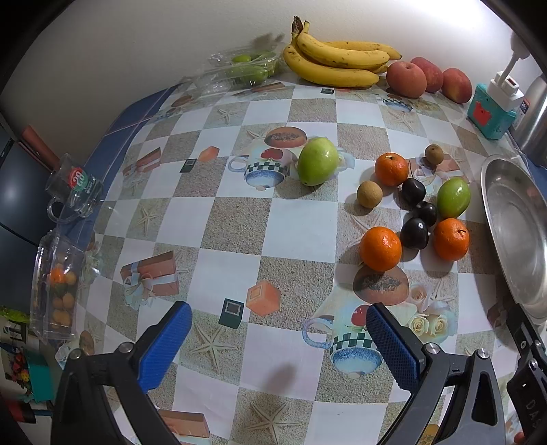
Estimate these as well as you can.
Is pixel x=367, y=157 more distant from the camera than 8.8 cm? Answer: yep
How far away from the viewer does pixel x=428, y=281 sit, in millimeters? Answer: 157 mm
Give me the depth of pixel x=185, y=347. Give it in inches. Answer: 6.8 in
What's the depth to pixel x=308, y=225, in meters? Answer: 0.198 m
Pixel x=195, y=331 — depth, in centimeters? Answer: 17.7 cm
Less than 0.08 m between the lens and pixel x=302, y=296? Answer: nope
